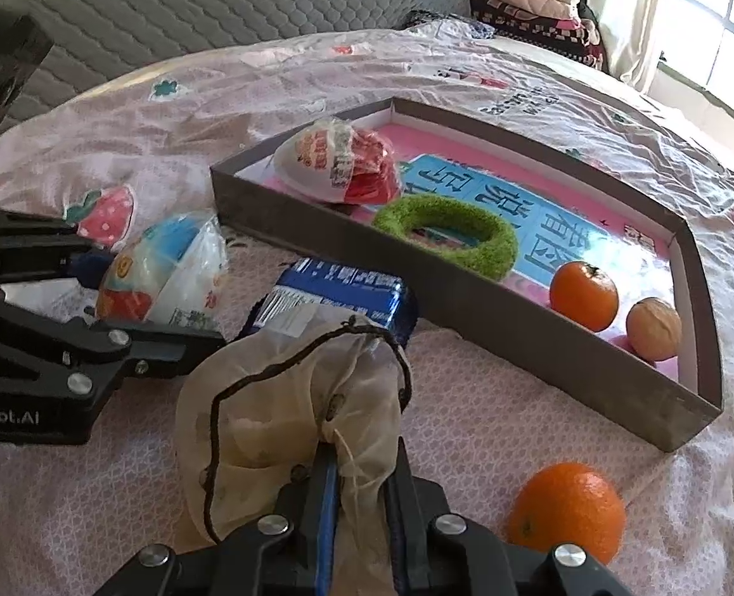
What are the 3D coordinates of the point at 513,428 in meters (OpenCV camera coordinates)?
(0.059, 0.051, 0.141)

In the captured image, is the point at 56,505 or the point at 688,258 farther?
the point at 688,258

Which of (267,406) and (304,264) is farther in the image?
(304,264)

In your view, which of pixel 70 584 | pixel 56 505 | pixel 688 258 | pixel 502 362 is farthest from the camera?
pixel 688 258

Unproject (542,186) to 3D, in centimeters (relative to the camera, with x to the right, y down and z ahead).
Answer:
(15.0, -10.0, 30.3)

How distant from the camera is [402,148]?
326mm

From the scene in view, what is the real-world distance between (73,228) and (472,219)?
21.4cm

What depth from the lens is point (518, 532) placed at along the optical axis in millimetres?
102

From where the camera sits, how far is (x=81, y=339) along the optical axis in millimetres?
91

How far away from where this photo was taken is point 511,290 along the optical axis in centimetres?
15.1

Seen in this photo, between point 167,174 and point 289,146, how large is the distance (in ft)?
0.395

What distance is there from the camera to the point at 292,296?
15.1cm

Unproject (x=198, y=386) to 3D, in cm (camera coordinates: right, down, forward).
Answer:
(-4.8, 2.4, 10.1)

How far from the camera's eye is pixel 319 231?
194mm

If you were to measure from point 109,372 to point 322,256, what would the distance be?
0.418ft

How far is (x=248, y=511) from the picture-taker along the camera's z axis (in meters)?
0.088

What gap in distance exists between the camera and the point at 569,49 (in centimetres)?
136.6

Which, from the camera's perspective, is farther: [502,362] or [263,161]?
[263,161]

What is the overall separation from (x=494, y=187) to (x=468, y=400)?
196 millimetres

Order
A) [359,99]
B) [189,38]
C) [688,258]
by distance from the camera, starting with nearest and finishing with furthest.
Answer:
[688,258] < [359,99] < [189,38]

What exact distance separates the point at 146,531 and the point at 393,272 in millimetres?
150

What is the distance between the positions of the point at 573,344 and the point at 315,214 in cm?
13.3

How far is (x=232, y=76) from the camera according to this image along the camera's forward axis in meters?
0.467
